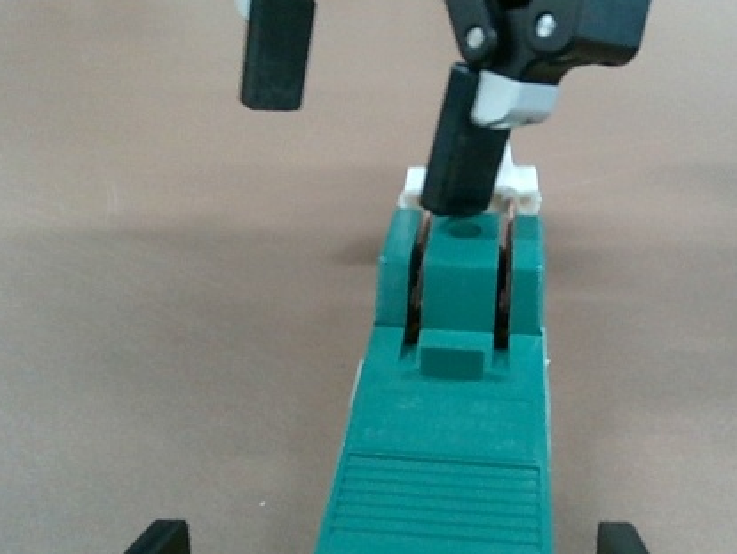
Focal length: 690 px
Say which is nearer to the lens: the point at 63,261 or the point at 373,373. point at 373,373
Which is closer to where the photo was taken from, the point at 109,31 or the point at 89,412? point at 89,412
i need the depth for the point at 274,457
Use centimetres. 18.3
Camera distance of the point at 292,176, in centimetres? 32.5
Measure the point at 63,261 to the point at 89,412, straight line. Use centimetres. 9.1
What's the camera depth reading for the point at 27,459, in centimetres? 19.0
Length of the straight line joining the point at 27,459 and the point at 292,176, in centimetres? 17.4
